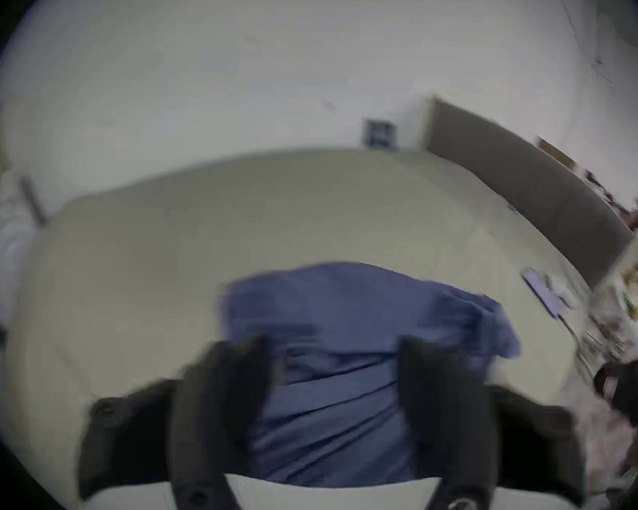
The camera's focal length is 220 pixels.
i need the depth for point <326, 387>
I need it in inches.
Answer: It's 10.5 in away.
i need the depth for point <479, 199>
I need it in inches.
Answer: It's 25.9 in away.
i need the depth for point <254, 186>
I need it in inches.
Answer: It's 24.1 in away.
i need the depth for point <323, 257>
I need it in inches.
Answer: It's 17.1 in away.
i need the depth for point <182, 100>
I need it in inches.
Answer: It's 22.8 in away.
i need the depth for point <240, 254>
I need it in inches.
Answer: It's 16.7 in away.
